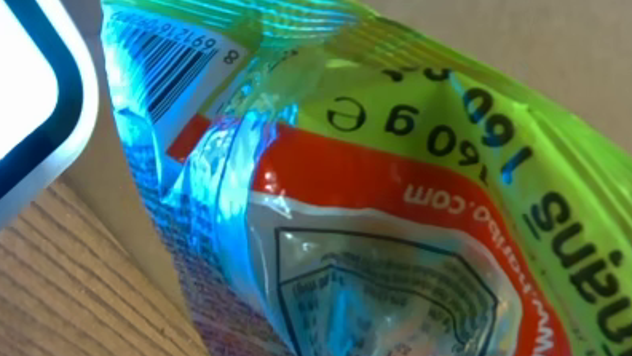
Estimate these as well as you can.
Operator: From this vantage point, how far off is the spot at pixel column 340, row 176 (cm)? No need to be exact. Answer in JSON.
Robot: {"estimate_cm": 8}
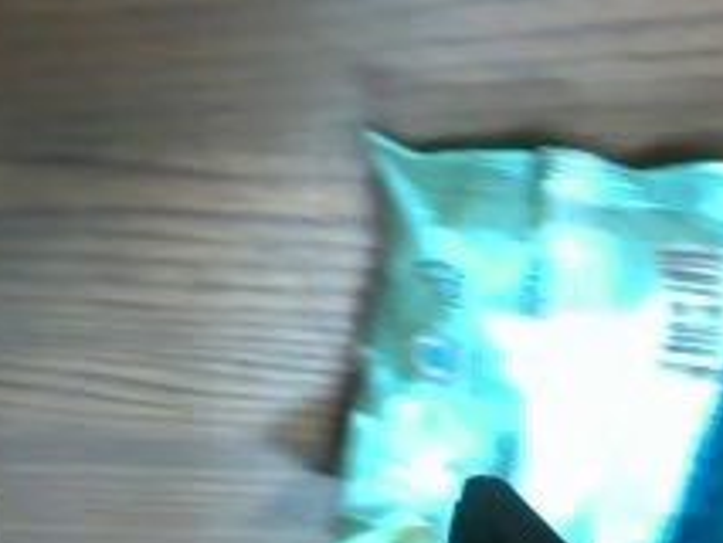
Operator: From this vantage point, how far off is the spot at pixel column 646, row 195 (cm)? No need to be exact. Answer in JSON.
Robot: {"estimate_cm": 22}
